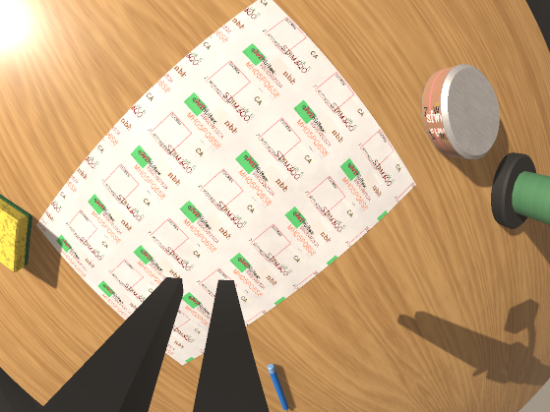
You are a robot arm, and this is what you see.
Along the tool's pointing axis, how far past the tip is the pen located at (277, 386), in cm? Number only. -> 9.6
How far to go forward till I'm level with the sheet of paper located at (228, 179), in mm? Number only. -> 108
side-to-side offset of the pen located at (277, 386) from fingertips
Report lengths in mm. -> right 56
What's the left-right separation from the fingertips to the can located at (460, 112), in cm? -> right 19.7
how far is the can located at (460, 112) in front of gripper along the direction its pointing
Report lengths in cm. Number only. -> 7.9
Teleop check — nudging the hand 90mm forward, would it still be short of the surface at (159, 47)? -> yes
